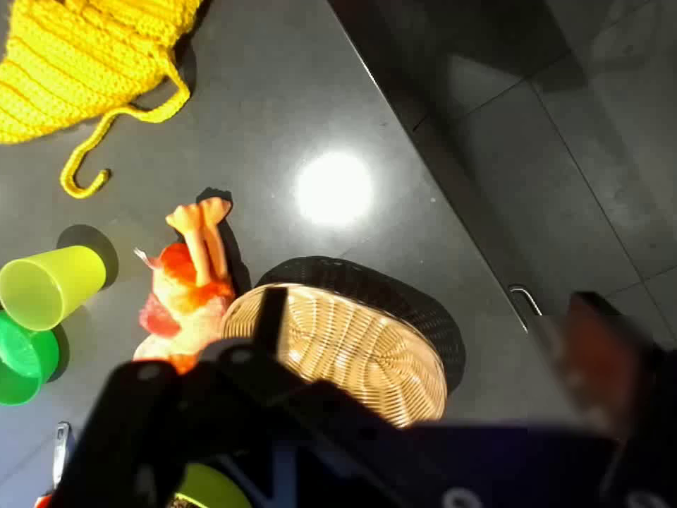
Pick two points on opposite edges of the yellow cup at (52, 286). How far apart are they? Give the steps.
Physical size: about 7.3 cm
Edge pixels: (44, 253), (61, 322)
Apparent size = sqrt((61 - 44)^2 + (322 - 253)^2) = 71 px
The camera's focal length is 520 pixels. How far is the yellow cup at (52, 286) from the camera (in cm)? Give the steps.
Depth = focal length * physical size / apparent size = 520 * 7.3 / 71 = 53.5 cm
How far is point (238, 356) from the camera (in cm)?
11.3
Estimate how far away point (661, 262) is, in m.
1.38
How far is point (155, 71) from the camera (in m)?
0.47
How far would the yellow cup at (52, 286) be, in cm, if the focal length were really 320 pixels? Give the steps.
Depth = focal length * physical size / apparent size = 320 * 7.3 / 71 = 32.9 cm
